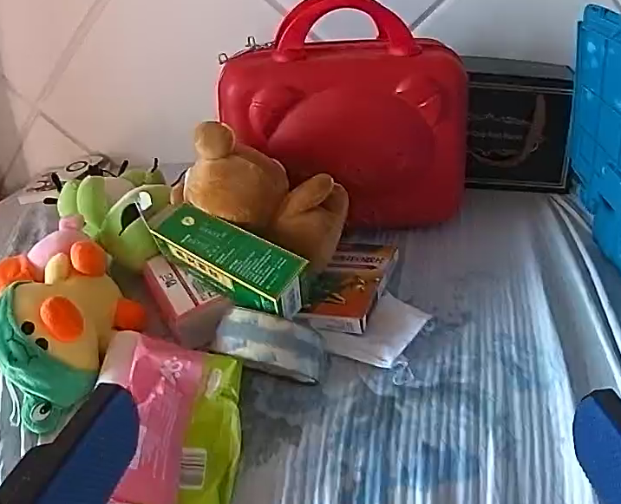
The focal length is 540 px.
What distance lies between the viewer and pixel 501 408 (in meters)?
0.41

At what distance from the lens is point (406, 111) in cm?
53.9

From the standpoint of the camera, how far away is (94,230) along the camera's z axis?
575mm

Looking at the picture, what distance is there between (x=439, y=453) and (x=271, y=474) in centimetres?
12.9

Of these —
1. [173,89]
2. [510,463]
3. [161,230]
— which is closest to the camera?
[510,463]

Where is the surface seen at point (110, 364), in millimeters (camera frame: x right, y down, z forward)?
(-174, 98, 431)

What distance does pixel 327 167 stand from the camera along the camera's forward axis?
1.854 feet

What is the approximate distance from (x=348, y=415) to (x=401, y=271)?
0.20 m

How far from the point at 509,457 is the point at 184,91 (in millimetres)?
701

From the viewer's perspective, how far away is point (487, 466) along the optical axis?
1.195ft

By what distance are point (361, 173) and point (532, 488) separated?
1.196 feet

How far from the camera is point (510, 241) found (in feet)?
1.99

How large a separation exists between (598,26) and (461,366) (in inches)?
14.58

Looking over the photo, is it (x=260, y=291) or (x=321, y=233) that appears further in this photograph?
(x=321, y=233)

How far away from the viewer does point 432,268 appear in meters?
0.57

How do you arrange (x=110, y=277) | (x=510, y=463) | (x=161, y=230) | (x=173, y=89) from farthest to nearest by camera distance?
(x=173, y=89)
(x=110, y=277)
(x=161, y=230)
(x=510, y=463)

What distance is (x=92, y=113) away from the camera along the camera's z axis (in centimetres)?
83.1

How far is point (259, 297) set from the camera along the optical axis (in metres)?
0.45

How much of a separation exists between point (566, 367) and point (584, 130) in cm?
26.7

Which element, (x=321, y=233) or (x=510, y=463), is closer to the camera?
(x=510, y=463)

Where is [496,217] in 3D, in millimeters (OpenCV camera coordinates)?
(238, -44, 653)

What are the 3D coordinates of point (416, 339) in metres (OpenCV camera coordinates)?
(0.099, 0.082, 0.487)
